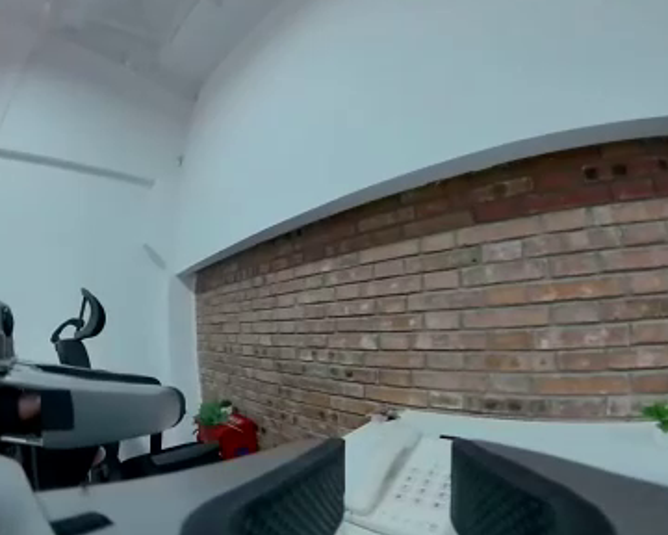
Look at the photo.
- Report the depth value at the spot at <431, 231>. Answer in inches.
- roughly 31.3 inches
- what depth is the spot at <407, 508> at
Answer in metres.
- roughly 0.282 metres
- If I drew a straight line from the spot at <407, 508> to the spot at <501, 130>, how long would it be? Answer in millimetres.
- roughly 755 millimetres
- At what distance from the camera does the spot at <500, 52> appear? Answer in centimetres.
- roughly 56.7 centimetres
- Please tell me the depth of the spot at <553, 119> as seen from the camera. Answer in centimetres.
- roughly 46.6 centimetres
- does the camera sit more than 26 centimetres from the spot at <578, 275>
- yes
